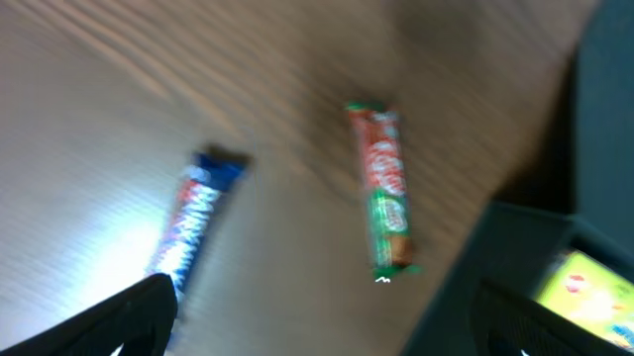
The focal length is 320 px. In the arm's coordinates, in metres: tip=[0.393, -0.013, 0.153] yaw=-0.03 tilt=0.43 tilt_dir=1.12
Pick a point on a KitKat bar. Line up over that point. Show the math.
KitKat bar: at (372, 117)
Spot straight below the gripper: (280, 208)
Error right in the image ≈ 0.070 m
Error up in the image ≈ 0.071 m
Image right, in the arm's axes = (cos(yaw), sin(yaw)) = (cos(-0.03), sin(-0.03)) = (1.000, -0.030)
Image up, in the arm's axes = (-sin(yaw), cos(yaw)) = (0.030, 1.000)
Move = error right × image right + error up × image up = 0.070 × (1.000, -0.030) + 0.071 × (0.030, 1.000) = (0.072, 0.069) m
New position = tip + move = (0.393, -0.013) + (0.072, 0.069) = (0.465, 0.056) m
Distance to move = √(0.072² + 0.069²) = 0.100 m
Lined up to begin with (within 0.02 m)? 0.100 ≥ 0.02, so no
